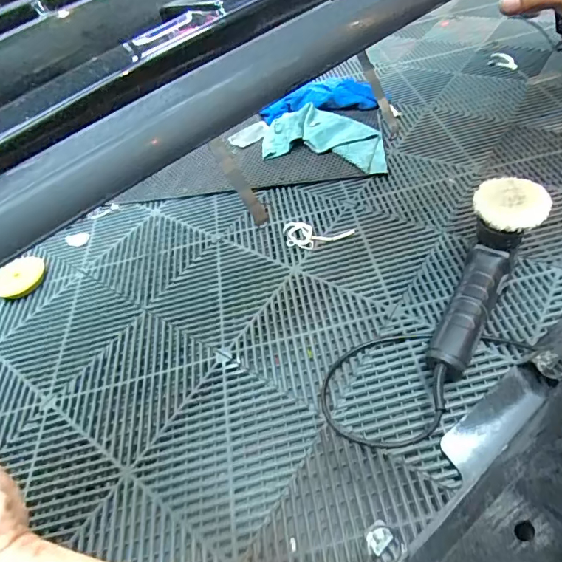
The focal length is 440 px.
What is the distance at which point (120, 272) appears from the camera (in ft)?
2.951

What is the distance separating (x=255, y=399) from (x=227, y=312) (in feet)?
0.581

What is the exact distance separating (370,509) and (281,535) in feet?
0.358

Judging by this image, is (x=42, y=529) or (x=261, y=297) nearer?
(x=42, y=529)

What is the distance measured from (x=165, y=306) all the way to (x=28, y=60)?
1.491 feet

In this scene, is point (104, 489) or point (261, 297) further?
point (261, 297)

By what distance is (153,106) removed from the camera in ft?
0.901

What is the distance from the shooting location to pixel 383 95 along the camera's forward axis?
105.5 cm

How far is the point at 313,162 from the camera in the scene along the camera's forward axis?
99.0cm

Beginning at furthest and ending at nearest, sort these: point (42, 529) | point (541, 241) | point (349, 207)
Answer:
point (349, 207) → point (541, 241) → point (42, 529)

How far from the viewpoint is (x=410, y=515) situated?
1.736ft

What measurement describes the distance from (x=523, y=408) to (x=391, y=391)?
169 millimetres

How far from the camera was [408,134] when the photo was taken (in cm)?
98.7

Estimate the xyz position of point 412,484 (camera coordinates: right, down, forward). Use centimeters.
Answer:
(16.1, 24.2, 55.1)

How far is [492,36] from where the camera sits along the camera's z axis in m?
1.186

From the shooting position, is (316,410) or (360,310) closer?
(316,410)

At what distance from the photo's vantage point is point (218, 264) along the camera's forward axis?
0.863m

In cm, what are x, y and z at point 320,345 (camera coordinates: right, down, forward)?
(6.5, 9.7, 70.6)

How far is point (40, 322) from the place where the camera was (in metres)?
0.868

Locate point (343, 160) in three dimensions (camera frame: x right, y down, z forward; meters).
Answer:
(0.141, -0.273, 0.958)

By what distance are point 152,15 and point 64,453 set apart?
1.973 ft

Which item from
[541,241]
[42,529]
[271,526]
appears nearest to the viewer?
[271,526]

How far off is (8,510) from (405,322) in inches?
22.00
